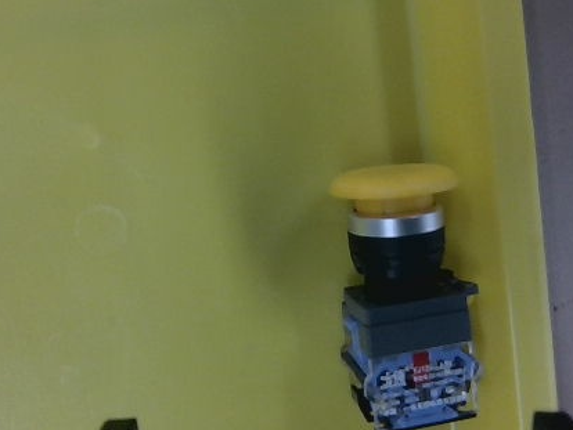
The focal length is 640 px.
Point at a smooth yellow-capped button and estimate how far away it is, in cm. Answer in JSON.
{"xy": [399, 190], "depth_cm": 18.4}
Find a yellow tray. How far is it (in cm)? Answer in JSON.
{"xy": [112, 73], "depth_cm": 19.8}
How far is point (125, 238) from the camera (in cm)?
20.2
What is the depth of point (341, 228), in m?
0.212
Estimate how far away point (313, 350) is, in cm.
21.4
